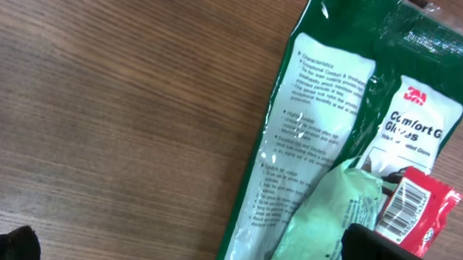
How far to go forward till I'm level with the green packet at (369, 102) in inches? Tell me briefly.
3.6 in more.
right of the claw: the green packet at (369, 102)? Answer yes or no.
yes
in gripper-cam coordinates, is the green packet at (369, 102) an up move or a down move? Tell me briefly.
Camera frame says up.
